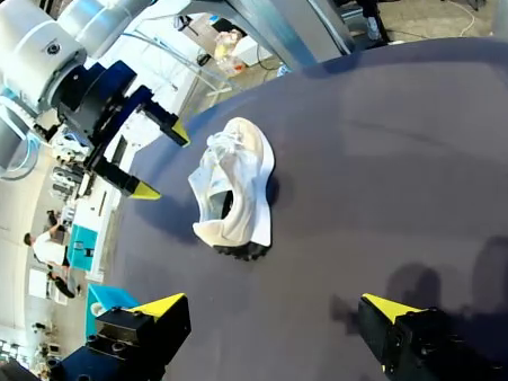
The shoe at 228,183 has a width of 14cm.
